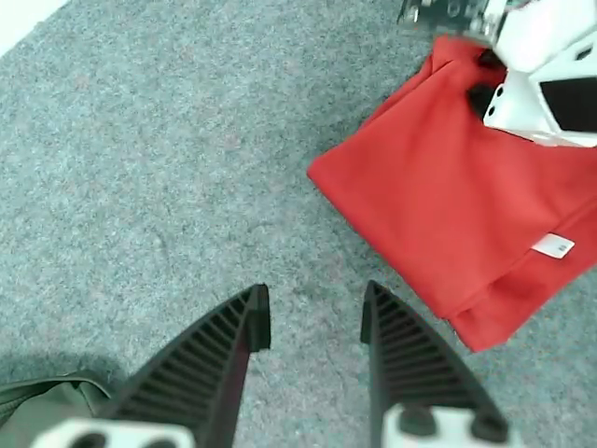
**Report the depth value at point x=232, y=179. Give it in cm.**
31.5

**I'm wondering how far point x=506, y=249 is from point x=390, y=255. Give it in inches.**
2.7

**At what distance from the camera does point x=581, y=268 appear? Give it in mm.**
255

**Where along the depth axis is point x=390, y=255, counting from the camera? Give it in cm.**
26.9

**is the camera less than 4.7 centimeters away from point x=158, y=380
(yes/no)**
No.

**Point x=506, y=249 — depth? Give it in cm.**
25.7

